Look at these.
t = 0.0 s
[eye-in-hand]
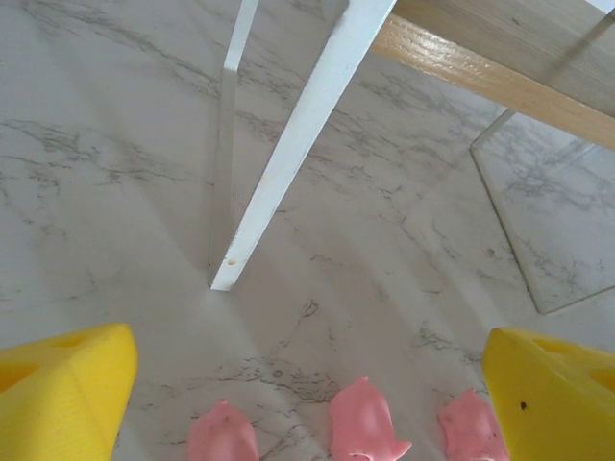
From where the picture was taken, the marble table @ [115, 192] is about 22 centimetres away.
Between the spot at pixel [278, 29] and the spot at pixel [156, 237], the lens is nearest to the spot at pixel [156, 237].
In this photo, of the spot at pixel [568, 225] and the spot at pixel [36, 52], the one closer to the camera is the spot at pixel [36, 52].
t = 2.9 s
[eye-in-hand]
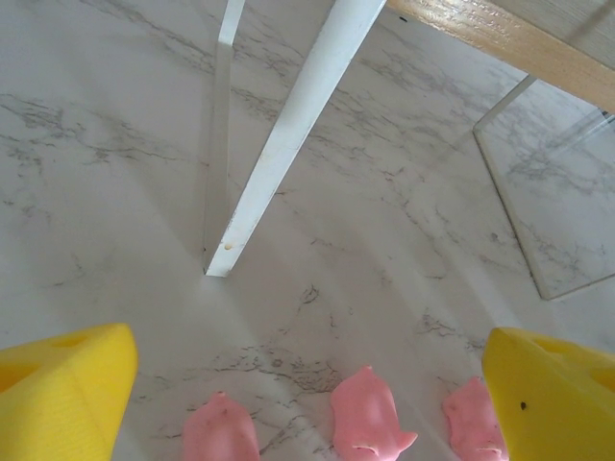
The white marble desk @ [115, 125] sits 22 centimetres from the camera.
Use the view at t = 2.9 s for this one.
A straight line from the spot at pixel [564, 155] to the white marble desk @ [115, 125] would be 54 centimetres long.
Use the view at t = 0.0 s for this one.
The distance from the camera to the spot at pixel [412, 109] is 42 centimetres.
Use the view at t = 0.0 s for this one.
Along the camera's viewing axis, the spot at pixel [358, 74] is 41 centimetres out.
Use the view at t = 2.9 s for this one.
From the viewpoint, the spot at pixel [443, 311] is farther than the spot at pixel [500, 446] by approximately 7 centimetres.
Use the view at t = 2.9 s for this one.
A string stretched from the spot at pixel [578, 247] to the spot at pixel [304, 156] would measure 31 centimetres.
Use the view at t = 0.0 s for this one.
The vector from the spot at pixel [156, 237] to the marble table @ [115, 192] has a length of 4 centimetres.
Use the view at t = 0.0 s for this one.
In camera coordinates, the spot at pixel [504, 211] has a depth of 38 centimetres.
